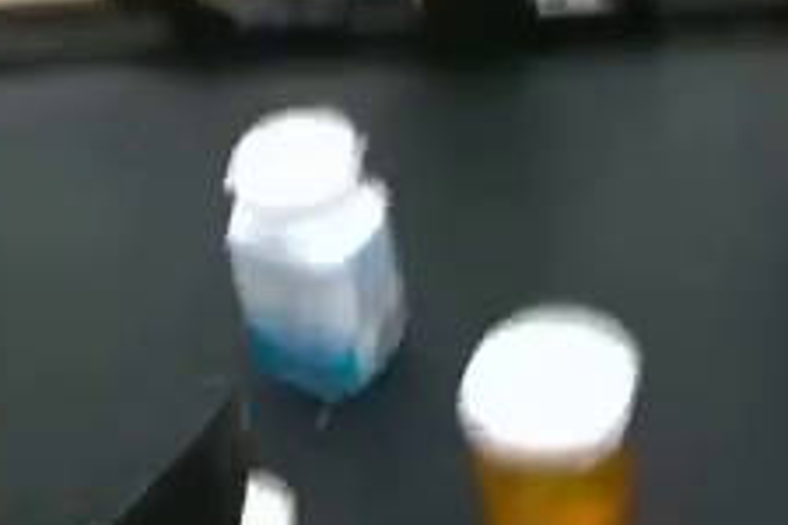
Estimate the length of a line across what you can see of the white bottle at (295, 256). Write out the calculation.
Actual size ≈ 5.5 cm
Edges: (232, 267), (391, 241)
Apparent size = √((391 - 232)² + (267 - 241)²) = 161 px
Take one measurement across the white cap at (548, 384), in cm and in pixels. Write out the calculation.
Actual size ≈ 4.5 cm
Edges: (465, 375), (632, 393)
Apparent size = √((632 - 465)² + (393 - 375)²) = 168 px
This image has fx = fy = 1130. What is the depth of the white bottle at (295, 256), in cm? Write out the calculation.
Depth = focal length × actual size / apparent size = 1130 × 5.5 / 161 = 38.6 cm
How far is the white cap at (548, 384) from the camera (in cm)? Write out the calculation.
Depth = focal length × actual size / apparent size = 1130 × 4.5 / 168 = 30.3 cm
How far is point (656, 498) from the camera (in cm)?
35.1
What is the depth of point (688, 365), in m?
0.394
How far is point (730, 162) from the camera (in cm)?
48.5
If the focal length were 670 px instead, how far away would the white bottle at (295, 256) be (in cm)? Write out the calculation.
Depth = focal length × actual size / apparent size = 670 × 5.5 / 161 = 22.9 cm
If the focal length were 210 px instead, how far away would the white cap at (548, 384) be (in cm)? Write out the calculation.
Depth = focal length × actual size / apparent size = 210 × 4.5 / 168 = 5.6 cm
